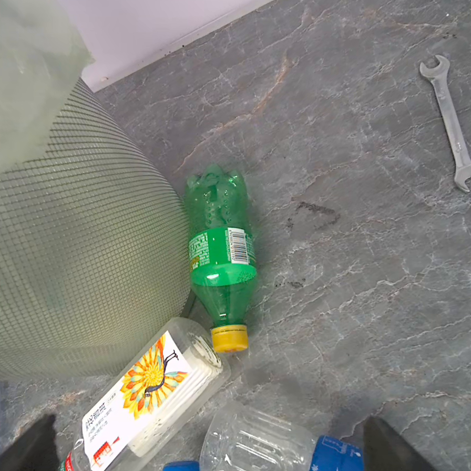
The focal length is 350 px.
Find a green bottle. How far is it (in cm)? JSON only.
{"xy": [222, 254], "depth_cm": 30.5}
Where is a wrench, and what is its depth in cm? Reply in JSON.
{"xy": [436, 74], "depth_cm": 33.7}
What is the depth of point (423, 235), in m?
0.298
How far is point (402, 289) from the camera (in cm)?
29.1
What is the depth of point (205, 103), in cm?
44.7
